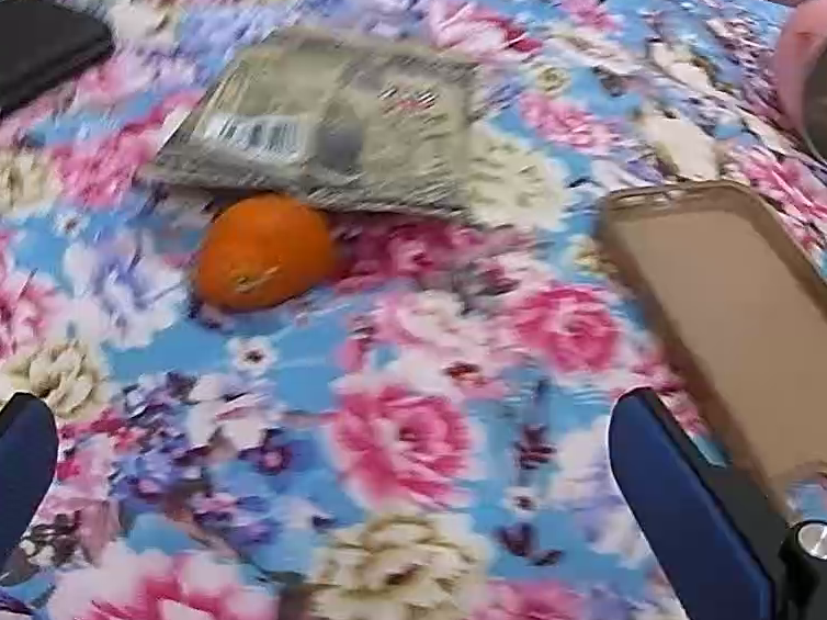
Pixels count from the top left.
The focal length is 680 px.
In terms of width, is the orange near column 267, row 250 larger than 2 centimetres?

yes

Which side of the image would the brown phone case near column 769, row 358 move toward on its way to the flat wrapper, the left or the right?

left

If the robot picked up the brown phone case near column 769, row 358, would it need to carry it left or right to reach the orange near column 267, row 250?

left

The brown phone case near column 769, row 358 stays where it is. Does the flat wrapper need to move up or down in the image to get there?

down

